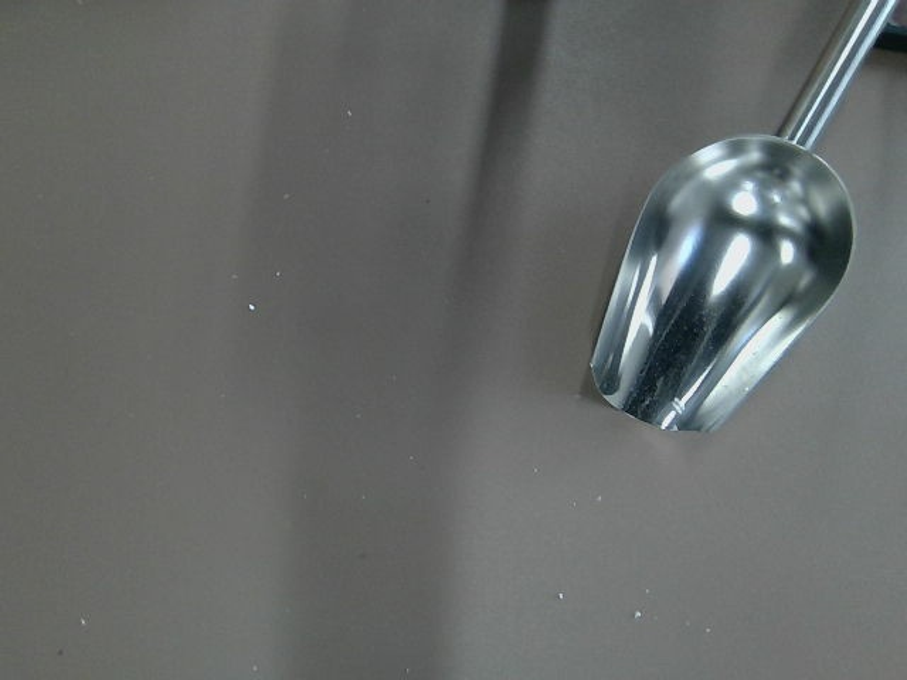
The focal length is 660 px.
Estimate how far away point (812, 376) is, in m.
0.336
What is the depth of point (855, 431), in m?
0.334
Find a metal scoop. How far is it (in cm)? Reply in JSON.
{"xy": [723, 285], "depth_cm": 32.0}
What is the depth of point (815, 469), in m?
0.335
